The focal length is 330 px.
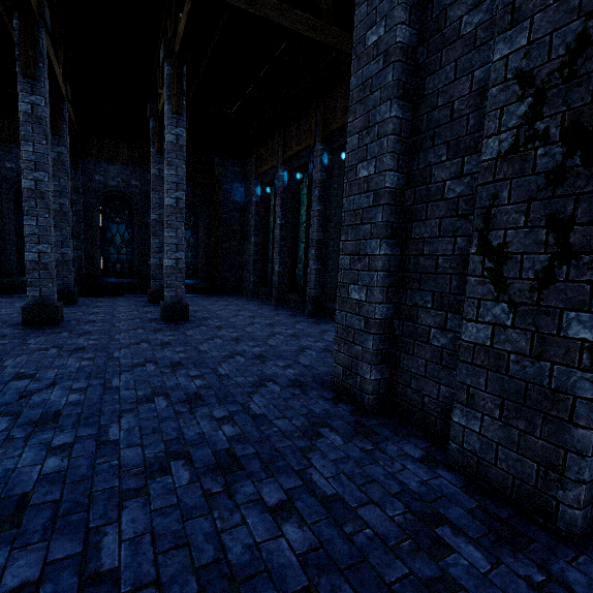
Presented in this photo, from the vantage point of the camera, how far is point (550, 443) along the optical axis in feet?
7.44

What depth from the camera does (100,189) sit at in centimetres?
1475

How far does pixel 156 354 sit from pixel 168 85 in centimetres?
710

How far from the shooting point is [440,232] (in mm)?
3418

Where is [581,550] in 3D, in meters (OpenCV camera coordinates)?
(1.85, 1.65, 2.09)

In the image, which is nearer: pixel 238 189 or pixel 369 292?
pixel 369 292

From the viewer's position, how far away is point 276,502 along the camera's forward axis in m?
2.39

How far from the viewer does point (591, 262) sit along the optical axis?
209cm

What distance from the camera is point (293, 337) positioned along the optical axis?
8019 mm

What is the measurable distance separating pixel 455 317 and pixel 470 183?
128cm

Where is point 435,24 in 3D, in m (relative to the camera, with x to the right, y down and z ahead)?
(1.44, -2.81, 3.51)

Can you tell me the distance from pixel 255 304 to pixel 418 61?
1131 cm

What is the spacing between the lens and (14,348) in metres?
5.95

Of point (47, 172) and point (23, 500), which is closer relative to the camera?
point (23, 500)

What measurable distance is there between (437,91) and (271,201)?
42.1ft

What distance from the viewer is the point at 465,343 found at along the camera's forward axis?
9.33 ft

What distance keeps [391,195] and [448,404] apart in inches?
91.3

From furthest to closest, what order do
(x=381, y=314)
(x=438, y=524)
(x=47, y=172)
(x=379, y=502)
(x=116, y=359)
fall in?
(x=47, y=172) > (x=116, y=359) > (x=381, y=314) > (x=379, y=502) > (x=438, y=524)

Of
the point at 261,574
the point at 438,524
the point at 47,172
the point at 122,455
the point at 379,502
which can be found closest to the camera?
the point at 261,574

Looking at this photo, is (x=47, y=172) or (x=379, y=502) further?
(x=47, y=172)

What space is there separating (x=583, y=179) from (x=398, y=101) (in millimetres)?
2176

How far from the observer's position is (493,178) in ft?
8.70

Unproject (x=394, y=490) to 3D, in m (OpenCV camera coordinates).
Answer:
(0.78, 1.55, 2.59)
